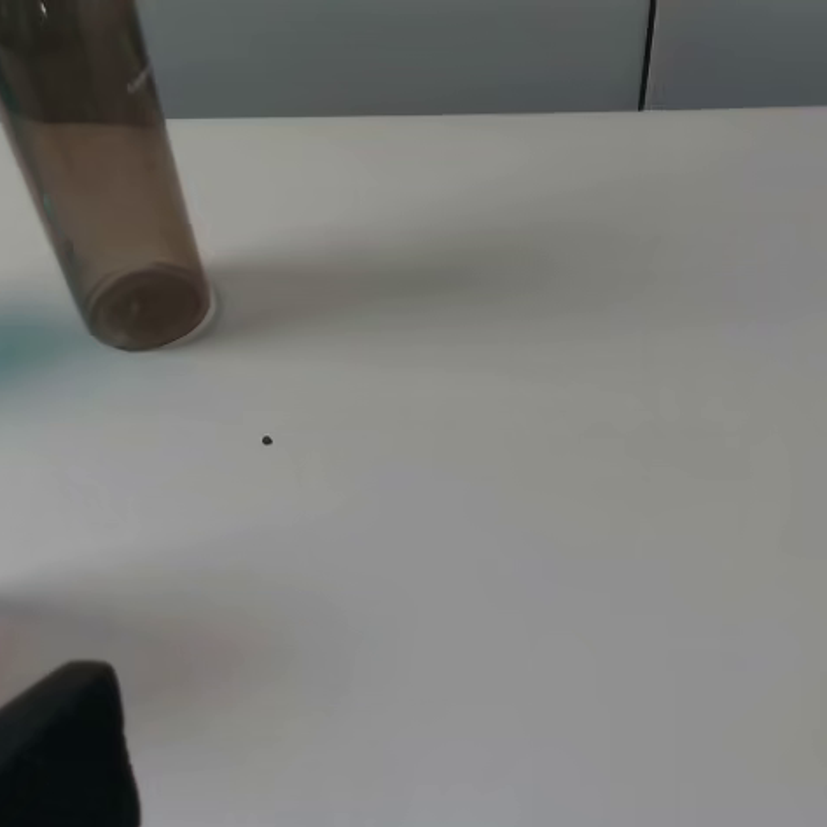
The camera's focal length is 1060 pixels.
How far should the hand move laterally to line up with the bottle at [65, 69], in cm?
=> Roughly 15.5 cm left for the bottle at [65, 69].
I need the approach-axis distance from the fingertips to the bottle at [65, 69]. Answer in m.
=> The bottle at [65, 69] is 0.327 m ahead.
